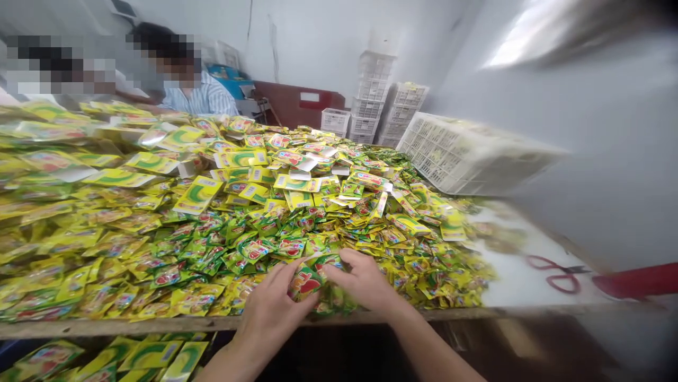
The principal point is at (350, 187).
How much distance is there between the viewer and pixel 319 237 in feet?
1.324

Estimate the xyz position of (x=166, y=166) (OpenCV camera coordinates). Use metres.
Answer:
(-0.493, -0.074, 0.450)

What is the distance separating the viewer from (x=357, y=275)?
0.249 metres

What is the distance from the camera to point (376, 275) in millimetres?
249

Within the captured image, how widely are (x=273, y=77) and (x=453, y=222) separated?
3724mm

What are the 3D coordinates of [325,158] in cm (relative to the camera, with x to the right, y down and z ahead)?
(-7.5, -11.7, 51.6)

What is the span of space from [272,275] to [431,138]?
0.909m

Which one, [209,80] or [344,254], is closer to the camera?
[344,254]

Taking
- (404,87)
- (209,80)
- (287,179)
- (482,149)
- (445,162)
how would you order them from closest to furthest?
1. (287,179)
2. (482,149)
3. (445,162)
4. (209,80)
5. (404,87)

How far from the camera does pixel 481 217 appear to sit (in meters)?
0.696

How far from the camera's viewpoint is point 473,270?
0.462m

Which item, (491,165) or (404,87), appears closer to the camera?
(491,165)

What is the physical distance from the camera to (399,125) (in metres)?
2.705

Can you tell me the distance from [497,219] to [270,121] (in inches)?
153.17

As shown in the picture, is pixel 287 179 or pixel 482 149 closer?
pixel 287 179

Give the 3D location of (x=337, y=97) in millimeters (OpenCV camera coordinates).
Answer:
(-238, -2194, 3066)

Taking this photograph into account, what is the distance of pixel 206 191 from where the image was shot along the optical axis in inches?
16.96

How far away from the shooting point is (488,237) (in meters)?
0.564

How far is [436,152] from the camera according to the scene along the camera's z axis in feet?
2.593

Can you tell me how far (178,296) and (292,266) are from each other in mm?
277

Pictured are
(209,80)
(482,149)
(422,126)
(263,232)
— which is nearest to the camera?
(263,232)

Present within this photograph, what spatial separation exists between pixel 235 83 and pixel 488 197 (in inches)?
136.59

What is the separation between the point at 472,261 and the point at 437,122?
29.92 inches
